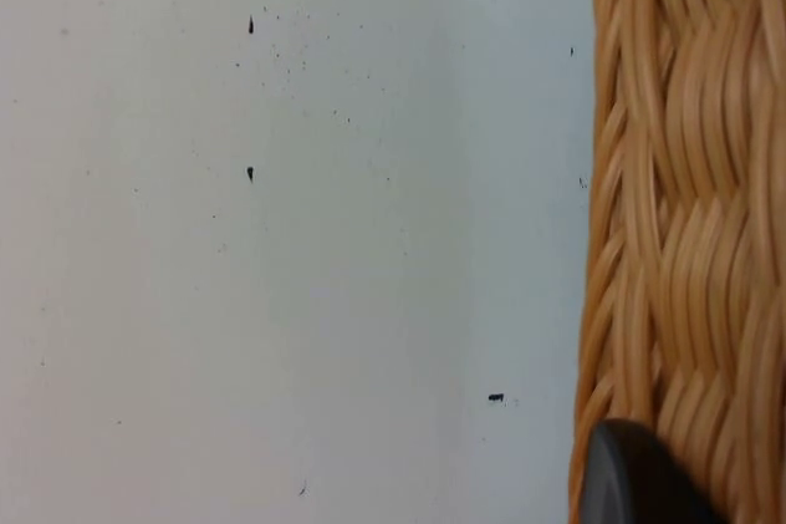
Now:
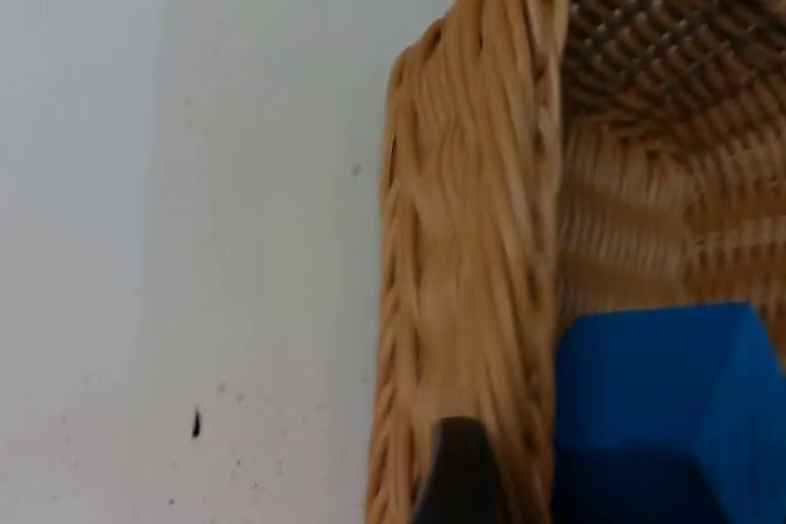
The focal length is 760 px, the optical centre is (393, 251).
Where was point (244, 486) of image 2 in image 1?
[278, 76]
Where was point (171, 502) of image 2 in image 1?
[235, 76]
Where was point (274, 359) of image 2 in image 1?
[296, 4]
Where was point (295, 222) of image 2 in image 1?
out of view
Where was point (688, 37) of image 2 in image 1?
out of view
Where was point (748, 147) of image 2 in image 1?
out of view
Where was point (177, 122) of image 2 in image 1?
out of view
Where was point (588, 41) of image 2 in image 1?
out of view
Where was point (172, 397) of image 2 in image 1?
[233, 13]
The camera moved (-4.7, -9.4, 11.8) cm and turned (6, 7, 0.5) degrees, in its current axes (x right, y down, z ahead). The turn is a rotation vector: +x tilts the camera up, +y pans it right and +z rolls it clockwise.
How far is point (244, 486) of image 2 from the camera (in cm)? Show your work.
Match in image 1: (278, 76)
Lens distortion: small
Without the rotation = (278, 76) rotated by (-6, -7, -0.5) degrees = (183, 156)
Shift in y = 156 - 486 = -330 px
Pixels from centre = 156 - 251 = -95 px
Depth = (focal length × move down - pixels from centre × move ahead) / shift = (760 × (-9.4) - (-95) × 11.8) / (-330) = (-7144 - (-1121)) / (-330) = -6023 / (-330) = 18.3 cm
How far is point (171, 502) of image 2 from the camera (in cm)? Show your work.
Match in image 1: (235, 76)
Lens distortion: small
Without the rotation = (235, 76) rotated by (-6, -7, -0.5) degrees = (138, 156)
Shift in y = 156 - 502 = -346 px
Pixels from centre = 156 - 251 = -95 px
Depth = (focal length × move down - pixels from centre × move ahead) / shift = (760 × (-9.4) - (-95) × 11.8) / (-346) = (-7144 - (-1121)) / (-346) = -6023 / (-346) = 17.4 cm
